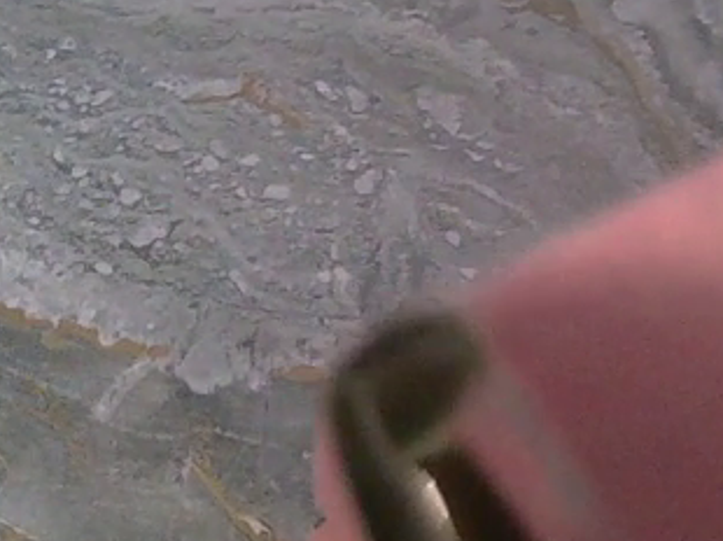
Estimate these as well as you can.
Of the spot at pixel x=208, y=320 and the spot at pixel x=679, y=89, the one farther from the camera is the spot at pixel x=679, y=89.
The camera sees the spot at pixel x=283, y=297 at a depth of 154 mm.
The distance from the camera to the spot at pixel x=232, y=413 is 147 mm.
